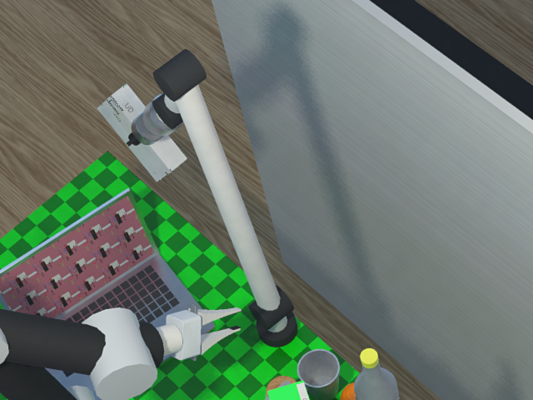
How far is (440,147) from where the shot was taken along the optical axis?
3.230 meters

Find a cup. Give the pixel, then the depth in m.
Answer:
(320, 373), 3.321 m

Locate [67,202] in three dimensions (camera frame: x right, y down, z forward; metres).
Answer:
(-0.411, 0.004, 3.635)

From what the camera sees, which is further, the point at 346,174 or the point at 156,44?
the point at 156,44

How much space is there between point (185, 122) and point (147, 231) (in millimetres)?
628

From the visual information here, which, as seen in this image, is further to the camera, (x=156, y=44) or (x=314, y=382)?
(x=156, y=44)

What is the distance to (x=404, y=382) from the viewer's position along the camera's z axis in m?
4.317

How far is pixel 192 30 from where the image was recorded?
197.39 inches

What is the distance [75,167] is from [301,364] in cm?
170.5

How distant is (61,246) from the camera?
3364mm

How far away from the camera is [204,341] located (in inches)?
120.72

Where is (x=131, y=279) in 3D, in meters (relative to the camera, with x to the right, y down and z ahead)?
(-0.269, 0.158, 3.495)

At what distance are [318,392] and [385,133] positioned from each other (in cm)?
52.4

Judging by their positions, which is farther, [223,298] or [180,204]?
[180,204]

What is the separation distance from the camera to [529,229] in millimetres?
3165

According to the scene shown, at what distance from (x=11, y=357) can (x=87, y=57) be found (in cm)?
226.2

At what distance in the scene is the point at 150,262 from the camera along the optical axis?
3512mm

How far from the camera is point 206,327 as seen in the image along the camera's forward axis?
341.1 cm
